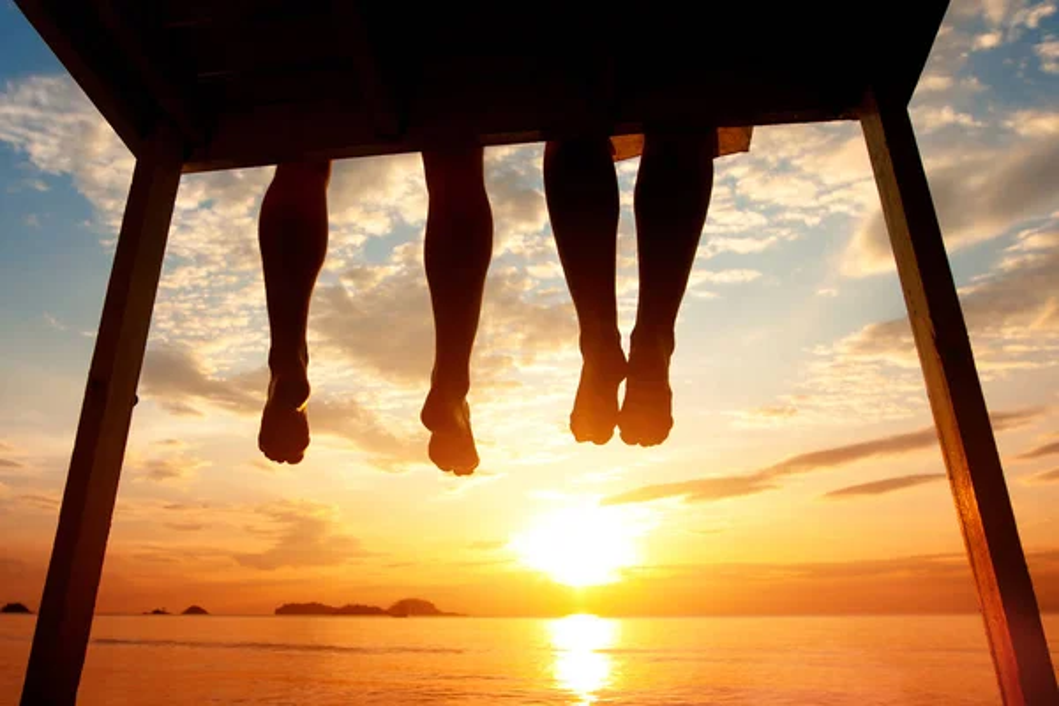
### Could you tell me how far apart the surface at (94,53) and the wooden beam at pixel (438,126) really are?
56 centimetres

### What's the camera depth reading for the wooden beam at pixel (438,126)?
205 centimetres

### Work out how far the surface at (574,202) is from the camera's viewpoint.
235 centimetres

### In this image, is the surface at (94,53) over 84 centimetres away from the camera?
Yes

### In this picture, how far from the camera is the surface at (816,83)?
200 centimetres

